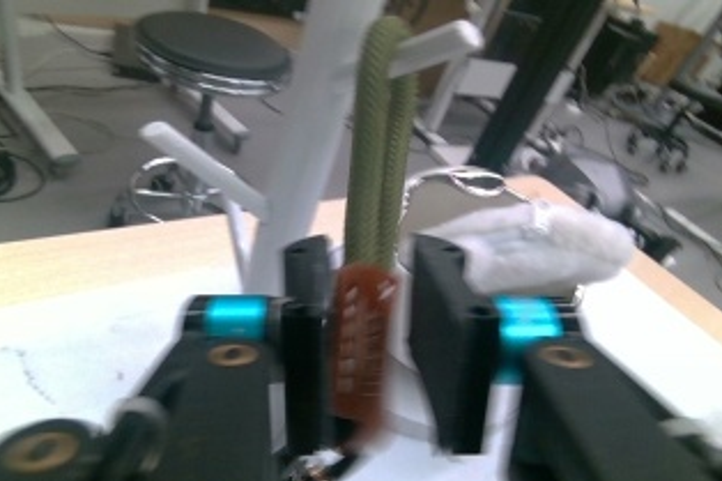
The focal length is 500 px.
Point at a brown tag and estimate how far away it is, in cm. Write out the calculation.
Location: (357, 346)
Edges: (352, 419), (367, 265)
Size in pixels = sqrt((367 - 352)**2 + (419 - 265)**2) = 155 px
Actual size ~ 3.0 cm
Distance from the camera = focal length * actual size / size in pixels = 500 * 3.0 / 155 = 9.7 cm
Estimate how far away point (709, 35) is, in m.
3.152
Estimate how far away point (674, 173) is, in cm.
277.8
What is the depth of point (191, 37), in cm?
94.1
